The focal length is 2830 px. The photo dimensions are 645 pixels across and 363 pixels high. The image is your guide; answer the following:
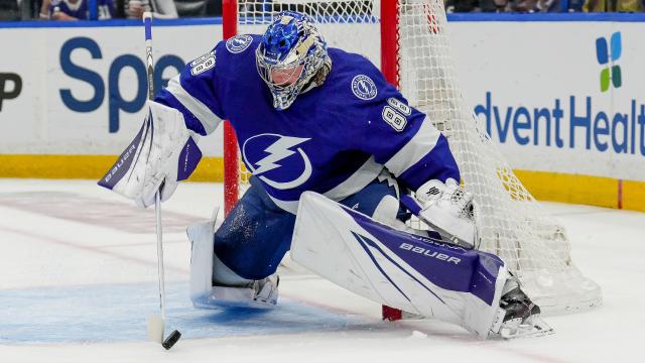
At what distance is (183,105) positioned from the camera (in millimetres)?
8242

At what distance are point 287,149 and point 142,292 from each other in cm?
171

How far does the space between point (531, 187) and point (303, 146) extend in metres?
6.92

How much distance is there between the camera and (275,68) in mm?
7656

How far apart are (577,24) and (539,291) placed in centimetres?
552

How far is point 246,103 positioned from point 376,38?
2.53 metres

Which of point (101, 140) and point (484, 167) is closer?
point (484, 167)

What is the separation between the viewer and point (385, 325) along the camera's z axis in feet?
27.3

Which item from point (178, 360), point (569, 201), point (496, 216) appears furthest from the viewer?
point (569, 201)

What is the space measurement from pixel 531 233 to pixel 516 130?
18.3 feet

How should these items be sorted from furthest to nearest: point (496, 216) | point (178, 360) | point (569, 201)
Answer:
1. point (569, 201)
2. point (496, 216)
3. point (178, 360)

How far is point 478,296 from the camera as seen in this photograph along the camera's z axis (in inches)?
305

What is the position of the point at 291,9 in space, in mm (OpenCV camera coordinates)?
(-119, -666, 10969)

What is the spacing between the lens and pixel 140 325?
8297 millimetres

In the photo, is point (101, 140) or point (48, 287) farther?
point (101, 140)

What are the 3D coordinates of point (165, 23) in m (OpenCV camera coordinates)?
(-0.90, -0.91, 16.31)

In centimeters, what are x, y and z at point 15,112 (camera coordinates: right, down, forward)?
(-179, -40, 1650)

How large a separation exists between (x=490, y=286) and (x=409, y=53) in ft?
4.87

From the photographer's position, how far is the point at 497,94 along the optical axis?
14.7 metres

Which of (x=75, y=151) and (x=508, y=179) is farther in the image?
(x=75, y=151)

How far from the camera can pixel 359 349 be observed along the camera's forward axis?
7547 millimetres

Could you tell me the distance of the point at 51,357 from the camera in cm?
736

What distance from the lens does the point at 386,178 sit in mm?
8094
